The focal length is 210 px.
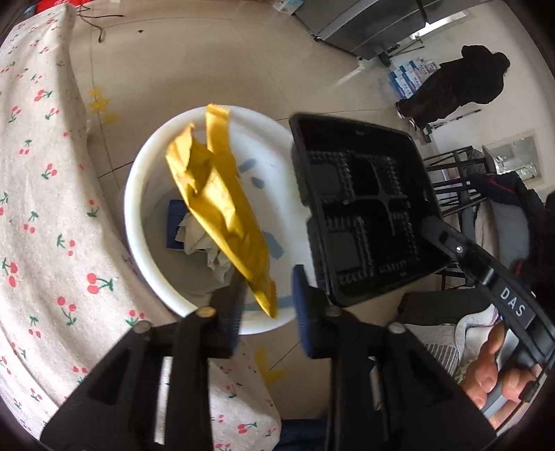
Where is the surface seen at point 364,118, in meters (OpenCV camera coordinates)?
(0.537, -0.560, 1.022)

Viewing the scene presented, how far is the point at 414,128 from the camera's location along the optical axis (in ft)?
6.055

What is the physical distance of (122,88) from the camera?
367mm

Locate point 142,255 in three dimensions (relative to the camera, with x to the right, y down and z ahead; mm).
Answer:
(-76, 22, 111)

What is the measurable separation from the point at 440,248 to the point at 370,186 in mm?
71

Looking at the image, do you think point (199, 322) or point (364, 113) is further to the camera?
point (364, 113)

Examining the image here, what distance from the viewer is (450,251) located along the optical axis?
0.106 m

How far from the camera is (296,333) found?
1.746 feet

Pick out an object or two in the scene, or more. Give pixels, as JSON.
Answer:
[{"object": "desk", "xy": [45, 222]}]

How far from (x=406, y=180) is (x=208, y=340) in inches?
7.02

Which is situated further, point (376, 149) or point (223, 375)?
point (376, 149)

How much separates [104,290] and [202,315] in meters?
0.072

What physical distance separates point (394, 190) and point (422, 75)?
3.060 m

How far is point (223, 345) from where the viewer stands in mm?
63

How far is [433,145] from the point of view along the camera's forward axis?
84.12 inches

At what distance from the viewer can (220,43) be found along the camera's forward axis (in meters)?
0.561

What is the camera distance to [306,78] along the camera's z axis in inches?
31.01
